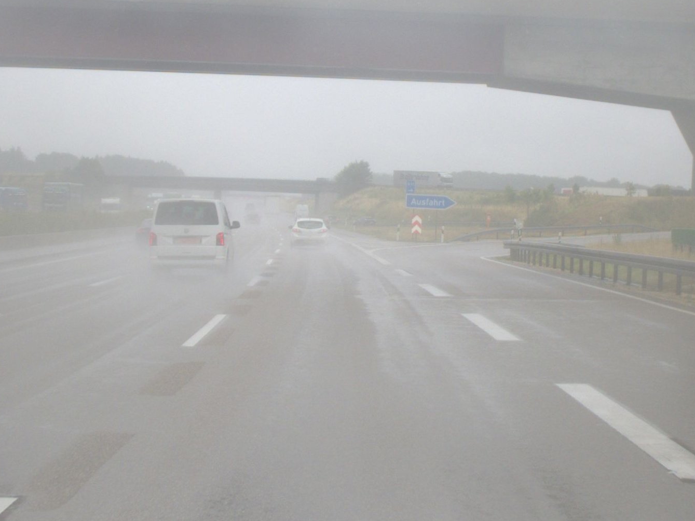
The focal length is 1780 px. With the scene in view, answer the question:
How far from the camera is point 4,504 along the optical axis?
9.52m

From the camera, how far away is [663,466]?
1116cm

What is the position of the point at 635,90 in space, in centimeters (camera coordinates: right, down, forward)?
(712, -417, 4386)

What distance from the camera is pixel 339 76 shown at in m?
46.9

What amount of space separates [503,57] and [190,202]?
29.0 feet

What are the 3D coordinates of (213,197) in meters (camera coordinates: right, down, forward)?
(-3.08, -1.43, 40.94)

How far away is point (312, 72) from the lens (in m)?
46.6

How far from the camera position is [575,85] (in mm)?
44070

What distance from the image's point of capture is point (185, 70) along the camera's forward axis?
4677cm

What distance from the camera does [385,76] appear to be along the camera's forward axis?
46.7 meters

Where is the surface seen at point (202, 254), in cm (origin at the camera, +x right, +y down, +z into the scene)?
(-333, -13, 4079)

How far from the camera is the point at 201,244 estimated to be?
134 ft

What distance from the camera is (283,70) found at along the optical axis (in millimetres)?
46678
